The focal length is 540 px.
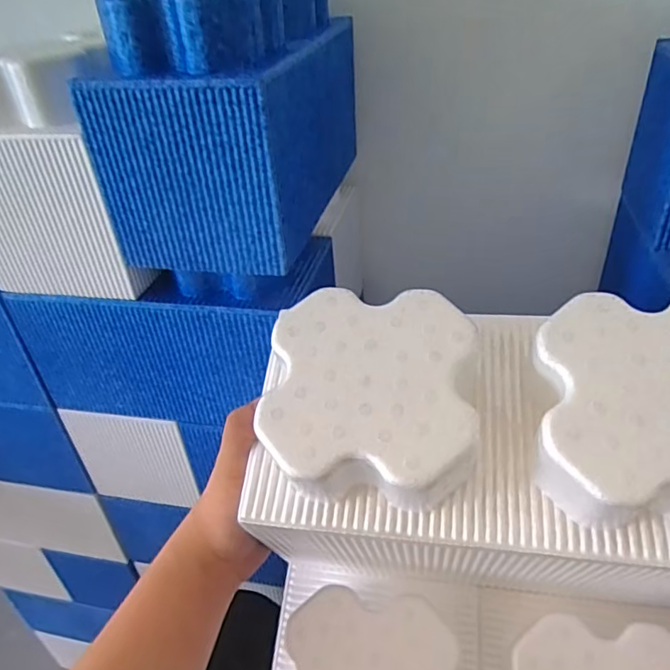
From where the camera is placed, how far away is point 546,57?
0.616m

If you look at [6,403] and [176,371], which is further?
[6,403]

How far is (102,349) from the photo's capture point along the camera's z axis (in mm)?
552

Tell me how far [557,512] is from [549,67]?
20.85 inches

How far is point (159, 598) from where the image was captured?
33.2 cm

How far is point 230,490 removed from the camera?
1.118 feet

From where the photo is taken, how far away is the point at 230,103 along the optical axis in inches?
14.79

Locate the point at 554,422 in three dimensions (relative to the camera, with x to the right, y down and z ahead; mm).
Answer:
(109, 44, 271)

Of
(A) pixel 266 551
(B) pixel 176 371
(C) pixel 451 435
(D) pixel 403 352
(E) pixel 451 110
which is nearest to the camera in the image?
(C) pixel 451 435

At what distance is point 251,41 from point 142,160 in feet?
0.393

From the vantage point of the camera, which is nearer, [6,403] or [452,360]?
[452,360]

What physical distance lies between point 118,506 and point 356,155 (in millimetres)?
557

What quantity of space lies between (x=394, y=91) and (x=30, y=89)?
39.3cm

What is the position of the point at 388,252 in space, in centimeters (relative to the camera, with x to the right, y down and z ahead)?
(7.3, -11.2, 74.6)

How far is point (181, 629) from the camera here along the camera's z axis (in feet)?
1.080

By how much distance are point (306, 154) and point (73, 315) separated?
0.276 metres

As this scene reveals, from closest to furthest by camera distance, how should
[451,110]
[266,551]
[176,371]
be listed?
[266,551], [176,371], [451,110]

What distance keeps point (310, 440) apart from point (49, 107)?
0.352 metres

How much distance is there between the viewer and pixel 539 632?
352mm

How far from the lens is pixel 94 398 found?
59.9cm

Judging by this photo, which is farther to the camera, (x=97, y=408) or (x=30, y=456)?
(x=30, y=456)

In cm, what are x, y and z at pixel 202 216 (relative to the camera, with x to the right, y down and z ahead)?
(-10.6, -9.5, 43.7)

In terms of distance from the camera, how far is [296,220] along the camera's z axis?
0.461 m
